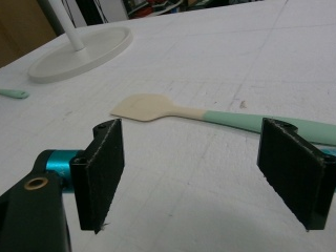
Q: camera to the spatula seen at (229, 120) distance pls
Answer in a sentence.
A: By my estimate, the spatula seen at (229, 120) is 180 millimetres from the camera.
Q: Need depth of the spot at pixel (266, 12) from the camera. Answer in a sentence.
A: The depth of the spot at pixel (266, 12) is 345 millimetres.
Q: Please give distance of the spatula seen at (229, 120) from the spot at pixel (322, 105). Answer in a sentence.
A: Between the spatula seen at (229, 120) and the spot at pixel (322, 105), the distance is 69 millimetres.
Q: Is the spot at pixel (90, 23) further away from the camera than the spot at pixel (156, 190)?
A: Yes
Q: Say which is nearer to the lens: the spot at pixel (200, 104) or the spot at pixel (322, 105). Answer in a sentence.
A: Between the spot at pixel (200, 104) and the spot at pixel (322, 105), the lens is nearest to the spot at pixel (322, 105).
